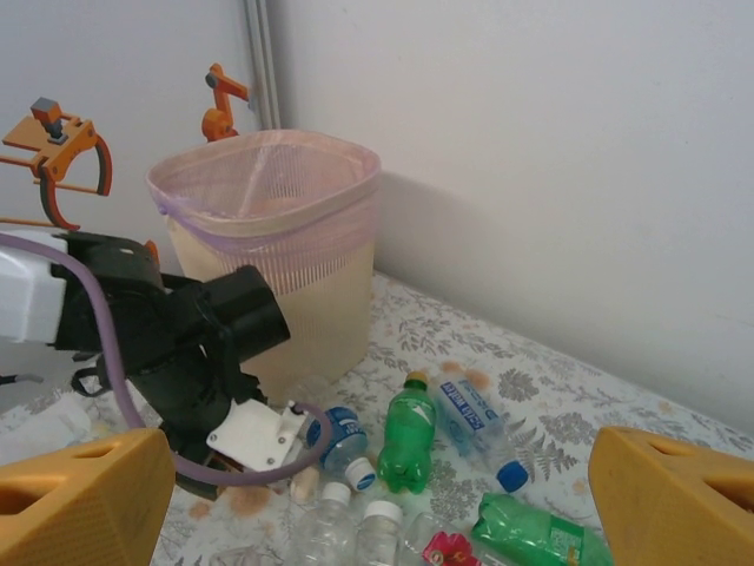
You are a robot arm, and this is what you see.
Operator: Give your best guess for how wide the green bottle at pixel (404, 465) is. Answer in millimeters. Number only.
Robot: 56
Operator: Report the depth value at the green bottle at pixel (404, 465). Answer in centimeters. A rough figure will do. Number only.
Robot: 51
